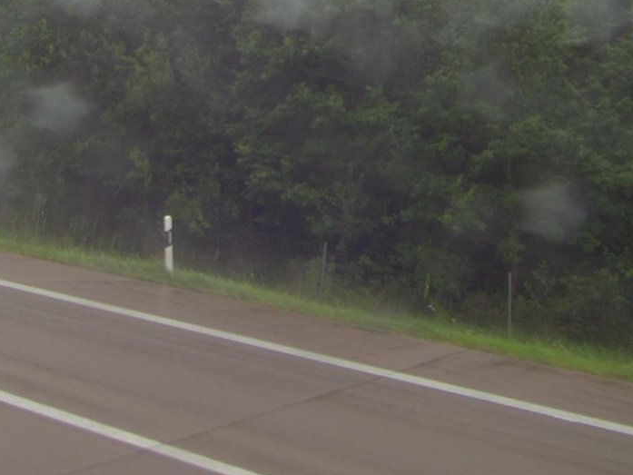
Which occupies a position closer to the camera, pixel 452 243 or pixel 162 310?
pixel 162 310

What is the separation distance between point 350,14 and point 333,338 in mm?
17666

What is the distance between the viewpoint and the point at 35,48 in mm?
31739

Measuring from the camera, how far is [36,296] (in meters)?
10.0

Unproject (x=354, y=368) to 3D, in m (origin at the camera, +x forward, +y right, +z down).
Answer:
(8.58, 0.33, 1.17)

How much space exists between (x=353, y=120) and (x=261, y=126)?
3.69 metres

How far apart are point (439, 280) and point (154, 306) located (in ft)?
49.8

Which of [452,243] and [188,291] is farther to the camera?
[452,243]

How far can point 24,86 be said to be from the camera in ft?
116

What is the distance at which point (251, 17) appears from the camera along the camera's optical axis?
28.3m

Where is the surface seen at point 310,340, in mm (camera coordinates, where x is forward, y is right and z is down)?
(9641, -97, 1037)

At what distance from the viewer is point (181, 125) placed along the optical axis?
2962 cm

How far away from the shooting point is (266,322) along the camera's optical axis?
1056 centimetres

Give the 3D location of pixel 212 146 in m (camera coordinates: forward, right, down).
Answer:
(29.21, -3.44, -2.86)

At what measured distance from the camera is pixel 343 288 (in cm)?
2662

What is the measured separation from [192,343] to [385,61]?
23754mm

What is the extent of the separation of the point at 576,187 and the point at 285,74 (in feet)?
29.8

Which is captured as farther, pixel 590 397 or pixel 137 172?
pixel 137 172

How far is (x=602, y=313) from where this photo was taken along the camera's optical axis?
2491 cm

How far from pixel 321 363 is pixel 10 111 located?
28.0 m

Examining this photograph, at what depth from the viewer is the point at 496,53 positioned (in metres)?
26.0

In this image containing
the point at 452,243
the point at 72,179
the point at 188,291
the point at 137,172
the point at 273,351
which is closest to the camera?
the point at 273,351

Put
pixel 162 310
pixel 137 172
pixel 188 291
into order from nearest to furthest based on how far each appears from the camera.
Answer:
1. pixel 162 310
2. pixel 188 291
3. pixel 137 172
